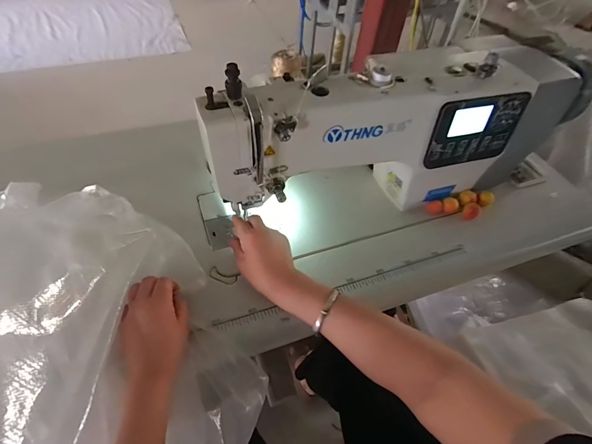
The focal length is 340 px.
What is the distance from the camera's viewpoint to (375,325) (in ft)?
1.321

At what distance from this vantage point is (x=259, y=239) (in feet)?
1.557

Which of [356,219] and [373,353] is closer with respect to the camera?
[373,353]

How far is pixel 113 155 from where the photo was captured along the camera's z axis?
62.0 centimetres

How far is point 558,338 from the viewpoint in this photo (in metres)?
0.804

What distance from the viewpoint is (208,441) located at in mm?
402

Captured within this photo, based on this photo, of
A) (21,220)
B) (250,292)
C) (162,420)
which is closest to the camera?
(162,420)

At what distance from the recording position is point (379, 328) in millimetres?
399

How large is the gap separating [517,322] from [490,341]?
0.105 metres

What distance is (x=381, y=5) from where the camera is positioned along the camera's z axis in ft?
3.329

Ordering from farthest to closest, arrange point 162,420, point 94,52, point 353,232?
1. point 94,52
2. point 353,232
3. point 162,420

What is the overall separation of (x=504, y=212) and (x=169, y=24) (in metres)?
2.626

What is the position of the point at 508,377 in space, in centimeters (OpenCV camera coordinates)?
(43.2, 31.6, 70.6)

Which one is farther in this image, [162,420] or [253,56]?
[253,56]

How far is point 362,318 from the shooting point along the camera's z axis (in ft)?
1.346

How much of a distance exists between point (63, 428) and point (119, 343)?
98mm

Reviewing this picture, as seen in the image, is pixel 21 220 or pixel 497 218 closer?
pixel 21 220

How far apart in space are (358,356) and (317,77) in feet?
1.135

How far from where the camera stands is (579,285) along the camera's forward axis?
3.316 ft

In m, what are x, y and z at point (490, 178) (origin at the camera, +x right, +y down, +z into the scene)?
(0.363, -0.081, 0.655)

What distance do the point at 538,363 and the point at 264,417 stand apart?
695 millimetres

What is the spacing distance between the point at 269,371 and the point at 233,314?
62.7cm

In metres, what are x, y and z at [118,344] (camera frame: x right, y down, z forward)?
(-0.216, 0.149, 0.413)
